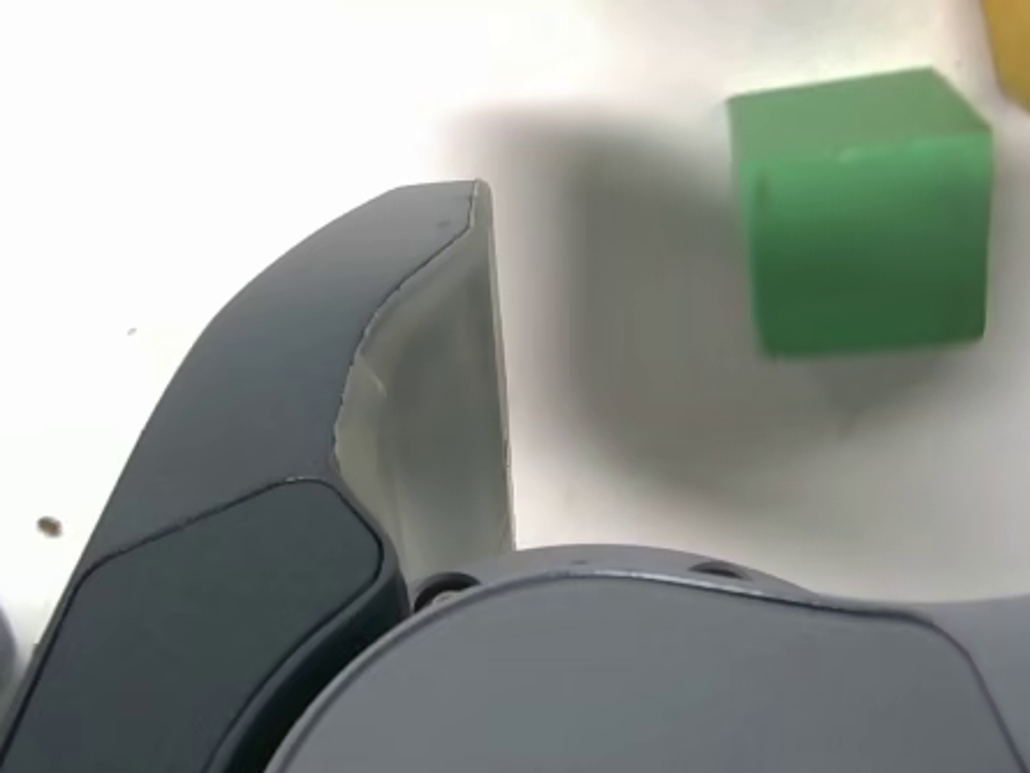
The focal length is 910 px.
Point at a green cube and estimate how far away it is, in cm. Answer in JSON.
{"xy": [862, 174], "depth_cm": 14.8}
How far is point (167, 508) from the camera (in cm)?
7.4
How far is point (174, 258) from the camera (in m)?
0.231
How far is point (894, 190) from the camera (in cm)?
14.8
